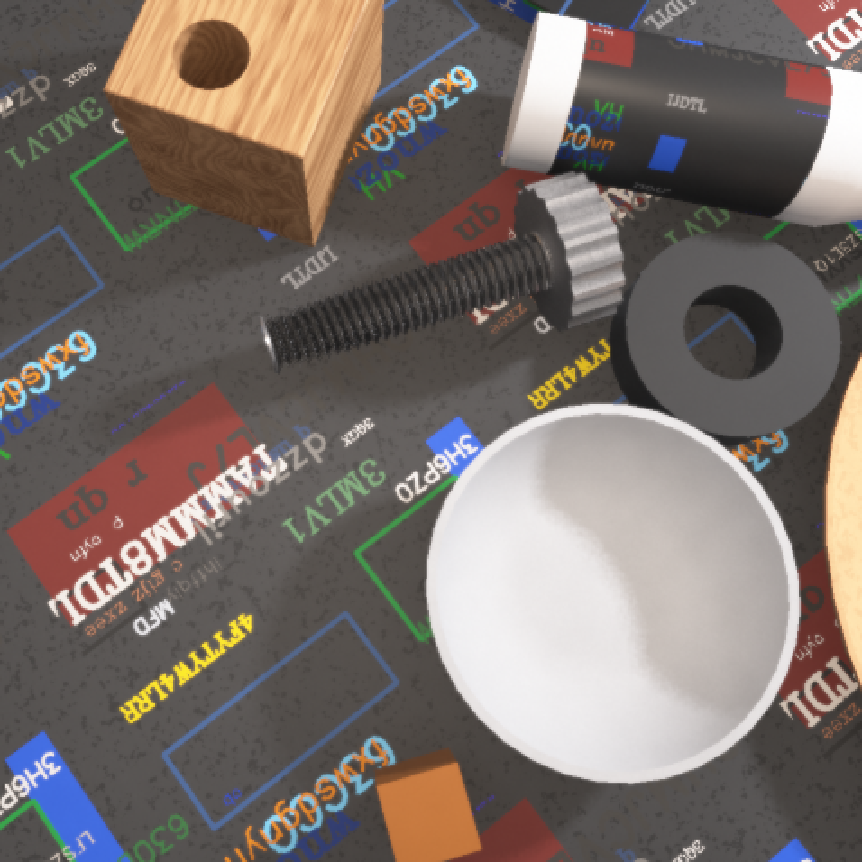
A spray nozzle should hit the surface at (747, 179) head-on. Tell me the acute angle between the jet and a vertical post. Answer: Approximately 65 deg
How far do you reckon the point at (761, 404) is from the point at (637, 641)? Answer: Approximately 9 cm
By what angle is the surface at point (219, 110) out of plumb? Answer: Approximately 90 deg
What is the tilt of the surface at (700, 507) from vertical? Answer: Approximately 43 deg
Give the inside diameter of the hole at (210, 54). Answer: Approximately 2 cm
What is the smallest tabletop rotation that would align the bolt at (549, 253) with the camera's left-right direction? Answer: Approximately 19 deg
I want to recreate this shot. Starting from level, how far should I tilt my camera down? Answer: Approximately 78 deg
